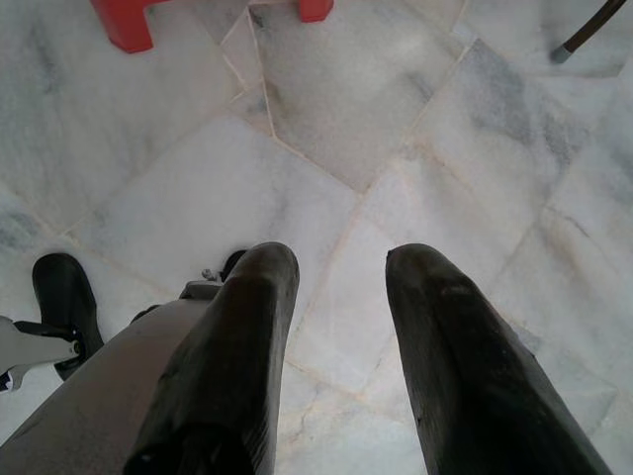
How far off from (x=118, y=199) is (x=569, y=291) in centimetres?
78.8

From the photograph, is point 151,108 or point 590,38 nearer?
point 151,108

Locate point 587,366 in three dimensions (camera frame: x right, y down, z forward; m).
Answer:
(0.506, 0.250, 0.735)

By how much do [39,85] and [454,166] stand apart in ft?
2.162

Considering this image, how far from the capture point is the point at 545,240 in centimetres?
71.3

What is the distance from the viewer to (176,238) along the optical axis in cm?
62.1

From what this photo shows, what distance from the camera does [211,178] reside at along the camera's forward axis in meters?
0.626

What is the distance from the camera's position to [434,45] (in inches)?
26.45

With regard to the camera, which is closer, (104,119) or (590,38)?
(104,119)

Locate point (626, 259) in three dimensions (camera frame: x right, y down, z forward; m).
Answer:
(0.581, 0.052, 0.737)

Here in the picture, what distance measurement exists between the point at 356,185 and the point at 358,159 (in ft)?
0.138

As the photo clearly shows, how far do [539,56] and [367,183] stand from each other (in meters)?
0.385

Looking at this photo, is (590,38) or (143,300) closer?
(143,300)

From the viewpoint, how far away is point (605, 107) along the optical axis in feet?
2.359

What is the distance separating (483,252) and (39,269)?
0.702 meters

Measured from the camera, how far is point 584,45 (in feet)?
2.329

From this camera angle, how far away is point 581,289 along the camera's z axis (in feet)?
2.387

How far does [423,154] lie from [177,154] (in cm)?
39.9

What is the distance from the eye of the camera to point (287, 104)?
639 millimetres

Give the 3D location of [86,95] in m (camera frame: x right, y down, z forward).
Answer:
(-0.340, -0.204, 0.600)

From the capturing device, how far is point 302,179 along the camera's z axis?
2.113 feet
